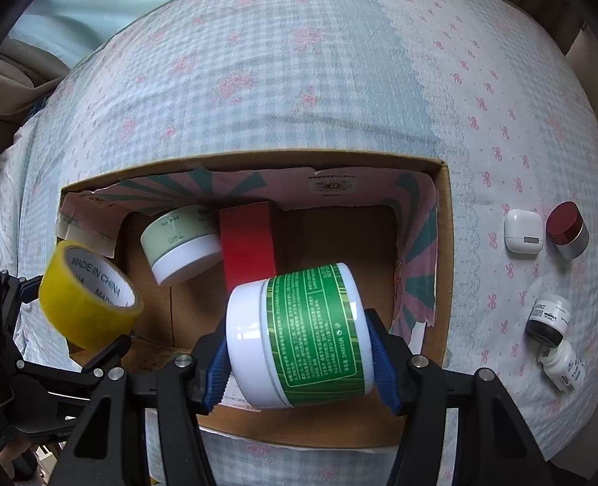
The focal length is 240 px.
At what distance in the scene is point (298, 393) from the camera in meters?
0.08

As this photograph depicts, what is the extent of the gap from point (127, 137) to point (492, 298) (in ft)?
1.57

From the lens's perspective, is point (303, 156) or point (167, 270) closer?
point (303, 156)

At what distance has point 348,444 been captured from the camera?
0.345ft

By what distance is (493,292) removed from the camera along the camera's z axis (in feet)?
0.59

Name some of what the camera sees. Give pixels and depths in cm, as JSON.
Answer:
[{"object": "green-label jar", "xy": [303, 342], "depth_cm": 8.0}]

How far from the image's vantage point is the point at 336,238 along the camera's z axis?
0.20 metres

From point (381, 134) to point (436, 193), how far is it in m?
0.12

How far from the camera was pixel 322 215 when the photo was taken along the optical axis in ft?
0.67

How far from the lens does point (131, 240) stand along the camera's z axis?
0.762ft

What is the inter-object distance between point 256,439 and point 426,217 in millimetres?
170

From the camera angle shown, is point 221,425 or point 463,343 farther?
point 463,343

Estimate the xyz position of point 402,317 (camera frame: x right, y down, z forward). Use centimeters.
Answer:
(7.5, 5.4, 15.9)

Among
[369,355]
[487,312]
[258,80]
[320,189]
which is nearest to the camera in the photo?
[369,355]

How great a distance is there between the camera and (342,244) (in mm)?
201

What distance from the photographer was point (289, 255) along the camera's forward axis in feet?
0.68

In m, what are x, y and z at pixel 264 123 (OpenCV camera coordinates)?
(-0.034, -0.117, 0.215)

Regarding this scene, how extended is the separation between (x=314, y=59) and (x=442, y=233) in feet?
0.75
